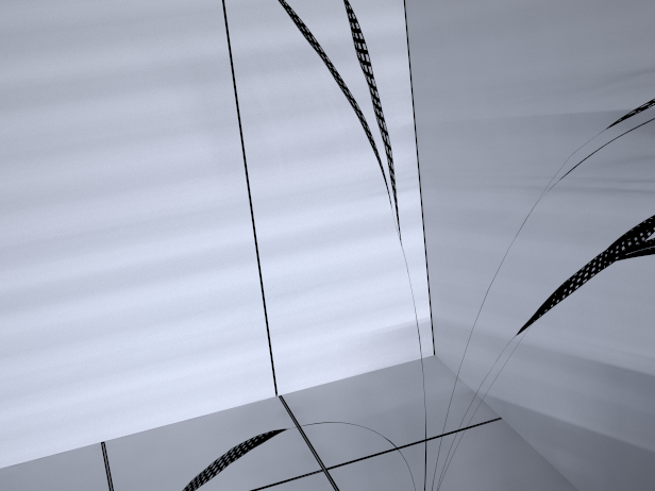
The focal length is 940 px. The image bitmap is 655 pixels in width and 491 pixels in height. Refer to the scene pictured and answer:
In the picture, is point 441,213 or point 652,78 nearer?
point 652,78

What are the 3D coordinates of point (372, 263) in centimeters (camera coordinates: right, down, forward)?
(16, 6, 331)

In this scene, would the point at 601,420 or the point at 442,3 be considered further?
the point at 442,3

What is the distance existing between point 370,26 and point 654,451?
1.62m

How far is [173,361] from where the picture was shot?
3.18 meters

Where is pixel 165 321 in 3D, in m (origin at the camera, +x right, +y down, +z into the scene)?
(-0.53, 0.25, 3.14)

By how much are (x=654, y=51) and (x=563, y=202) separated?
1.87 ft

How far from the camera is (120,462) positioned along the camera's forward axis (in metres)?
3.05

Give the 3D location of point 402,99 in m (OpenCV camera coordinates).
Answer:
(0.26, -0.50, 3.17)

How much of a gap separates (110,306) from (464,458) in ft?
3.97

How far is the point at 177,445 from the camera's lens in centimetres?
310

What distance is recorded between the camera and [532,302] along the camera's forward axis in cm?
263

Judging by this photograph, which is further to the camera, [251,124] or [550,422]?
[251,124]

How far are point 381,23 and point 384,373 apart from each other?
4.07ft

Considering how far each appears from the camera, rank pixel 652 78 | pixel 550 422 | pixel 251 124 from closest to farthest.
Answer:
pixel 652 78 < pixel 550 422 < pixel 251 124

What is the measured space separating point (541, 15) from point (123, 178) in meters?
1.40

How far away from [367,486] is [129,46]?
1.49m

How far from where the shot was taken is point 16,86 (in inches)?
110

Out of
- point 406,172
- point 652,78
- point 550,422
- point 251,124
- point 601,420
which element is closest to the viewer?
point 652,78

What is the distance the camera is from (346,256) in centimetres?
327

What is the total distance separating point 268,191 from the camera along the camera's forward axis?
3116 mm

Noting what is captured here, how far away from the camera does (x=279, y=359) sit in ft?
10.8

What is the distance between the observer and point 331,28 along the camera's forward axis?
302cm
